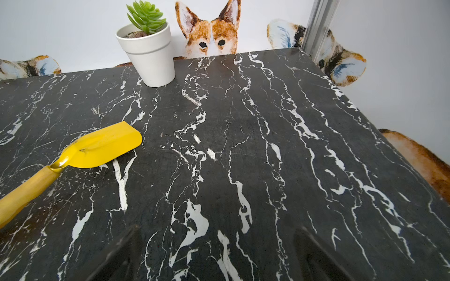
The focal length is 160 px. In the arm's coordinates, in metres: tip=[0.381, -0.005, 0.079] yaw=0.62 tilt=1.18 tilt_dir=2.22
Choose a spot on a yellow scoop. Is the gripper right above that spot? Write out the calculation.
Yellow scoop: pixel (102, 146)
Going straight down, the gripper lands at: (223, 251)
Offset right in the picture ~ -0.153 m
Offset up in the picture ~ 0.103 m
Picture right, in the arm's axes = (cos(yaw), sin(yaw)) = (cos(0.62), sin(0.62)) = (0.814, 0.581)
Picture up, in the arm's axes = (-sin(yaw), cos(yaw)) = (-0.581, 0.814)
Move = offset right * picture right + offset up * picture up = -0.153 * (0.814, 0.581) + 0.103 * (-0.581, 0.814) = (-0.184, -0.005) m
New position = tip + move = (0.381, -0.005) + (-0.184, -0.005) = (0.197, -0.010) m
Length of the move = sqrt((-0.184)**2 + (-0.005)**2) = 0.184 m
Lined up (within 0.02 m)? 0.184 >= 0.02, so no
